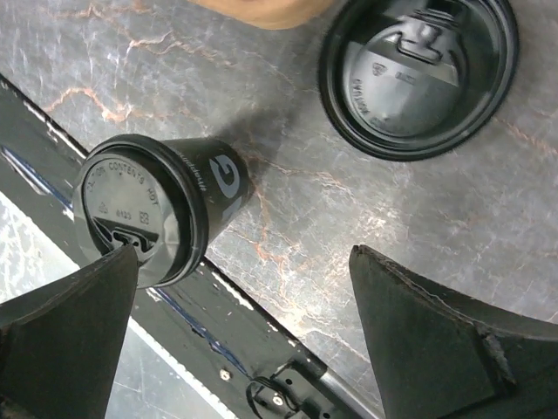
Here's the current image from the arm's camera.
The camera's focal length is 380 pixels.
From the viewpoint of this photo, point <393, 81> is 21 cm away.
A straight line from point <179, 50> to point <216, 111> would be 5 cm long.
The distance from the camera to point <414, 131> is 21 cm.
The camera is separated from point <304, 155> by 26 cm.
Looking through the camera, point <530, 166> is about 22 cm away.
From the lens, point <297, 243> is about 28 cm away.
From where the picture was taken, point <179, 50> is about 27 cm away.
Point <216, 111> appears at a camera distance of 28 cm.
